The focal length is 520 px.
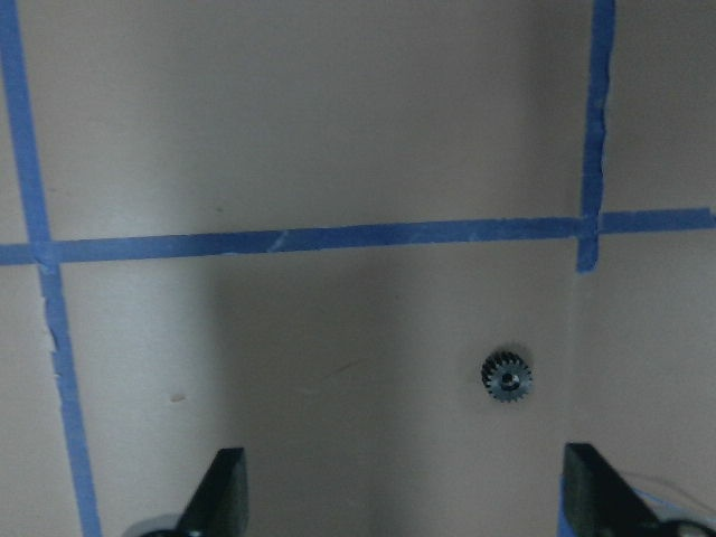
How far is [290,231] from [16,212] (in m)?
0.120

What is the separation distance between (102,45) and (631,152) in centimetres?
22.9

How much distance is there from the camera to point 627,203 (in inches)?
9.09

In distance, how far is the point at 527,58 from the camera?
0.217m

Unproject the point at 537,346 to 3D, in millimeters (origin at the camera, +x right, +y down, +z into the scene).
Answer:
(83, 36, 245)

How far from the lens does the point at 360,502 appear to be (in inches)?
10.29

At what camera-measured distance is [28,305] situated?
236 millimetres

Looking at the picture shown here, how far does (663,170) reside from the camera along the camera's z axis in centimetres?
22.8

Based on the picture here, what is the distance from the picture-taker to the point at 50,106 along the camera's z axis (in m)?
0.218

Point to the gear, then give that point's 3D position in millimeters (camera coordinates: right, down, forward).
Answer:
(506, 375), at (69, 50, 246)

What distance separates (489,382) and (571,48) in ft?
0.496

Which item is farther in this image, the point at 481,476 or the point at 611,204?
the point at 481,476

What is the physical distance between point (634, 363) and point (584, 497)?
0.456 ft

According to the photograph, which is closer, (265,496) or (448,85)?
(448,85)

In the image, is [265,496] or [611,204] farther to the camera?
[265,496]

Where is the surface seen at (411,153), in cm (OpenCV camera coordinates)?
(2.2, -5.1, 22.5)

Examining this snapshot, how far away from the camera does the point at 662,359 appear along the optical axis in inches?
9.76

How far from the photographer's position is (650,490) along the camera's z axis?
0.864 feet
